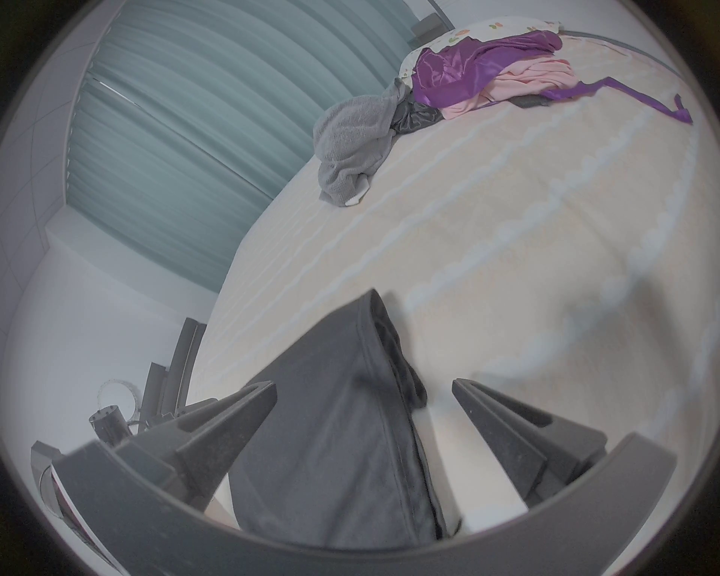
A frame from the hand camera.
What's the length of the vector from the surface at <327, 206> to the surface at <246, 176>?
Options: 289.2 centimeters | 139.0 centimeters

139.0 centimeters

What's the camera depth reading for the surface at <246, 176>?
Options: 209.2 centimeters | 124.5 centimeters

124.5 centimeters

If I'm looking through this camera, how far away is the surface at <477, 136>?
Options: 17.5 centimeters | 7.8 centimeters | 5.2 centimeters | 11.6 centimeters

17.5 centimeters

